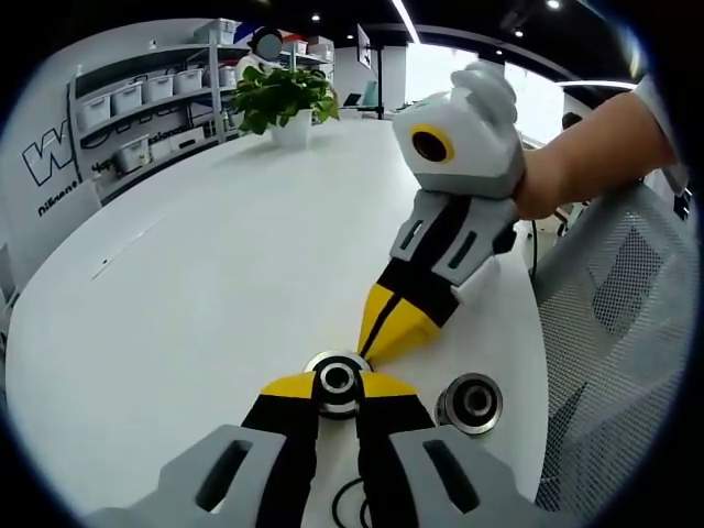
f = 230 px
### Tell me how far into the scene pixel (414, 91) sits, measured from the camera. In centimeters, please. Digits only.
377.4

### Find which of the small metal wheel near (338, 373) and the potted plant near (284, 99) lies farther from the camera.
potted plant

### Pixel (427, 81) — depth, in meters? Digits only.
3.571

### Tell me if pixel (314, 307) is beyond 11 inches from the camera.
no

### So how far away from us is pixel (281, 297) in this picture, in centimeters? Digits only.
19.4

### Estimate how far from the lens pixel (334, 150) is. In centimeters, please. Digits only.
60.5

